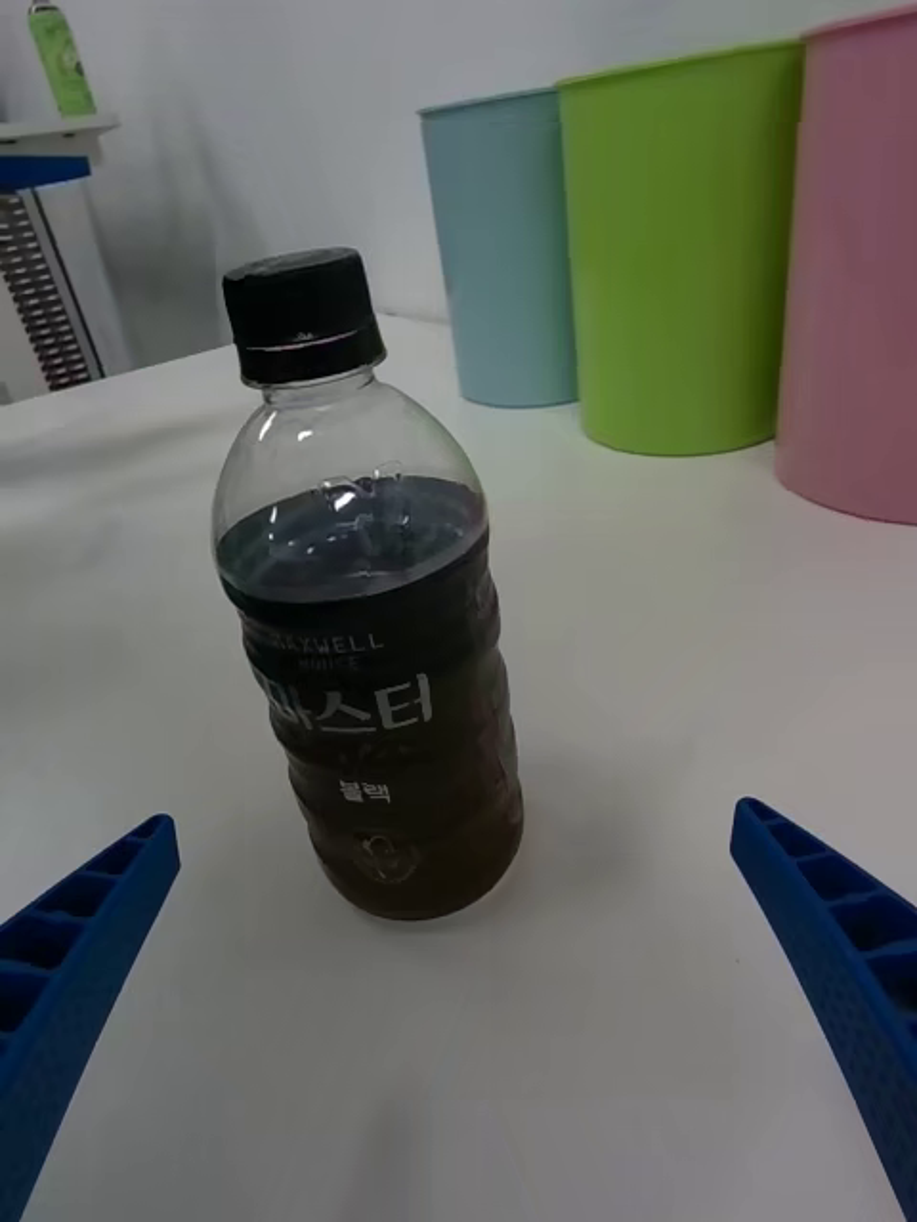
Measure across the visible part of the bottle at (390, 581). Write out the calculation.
Actual span ≈ 6.2 cm
Edges: (231, 601), (487, 569)
Apparent span = √((487 − 231)² + (601 − 569)²) = 258 px
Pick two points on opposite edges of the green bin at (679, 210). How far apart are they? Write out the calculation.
Actual span ≈ 21.5 cm
Edges: (680, 60), (703, 451)
Apparent span = √((703 − 680)² + (451 − 60)²) = 392 px
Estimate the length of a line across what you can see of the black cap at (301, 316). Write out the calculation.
Actual span ≈ 2.9 cm
Edges: (234, 332), (370, 301)
Apparent span = √((370 − 234)² + (332 − 301)²) = 139 px
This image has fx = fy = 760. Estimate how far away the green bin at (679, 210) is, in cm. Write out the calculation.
Distance = focal length × actual span / apparent span = 760 × 21.5 / 392 = 41.7 cm
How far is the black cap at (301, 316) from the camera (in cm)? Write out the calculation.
Distance = focal length × actual span / apparent span = 760 × 2.9 / 139 = 15.9 cm
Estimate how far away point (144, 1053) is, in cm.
20.5
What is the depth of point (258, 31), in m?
1.032
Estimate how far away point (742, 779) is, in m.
0.259
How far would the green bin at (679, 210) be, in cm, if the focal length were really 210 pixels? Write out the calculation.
Distance = focal length × actual span / apparent span = 210 × 21.5 / 392 = 11.5 cm
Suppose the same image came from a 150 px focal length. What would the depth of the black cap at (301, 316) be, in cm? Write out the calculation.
Distance = focal length × actual span / apparent span = 150 × 2.9 / 139 = 3.1 cm
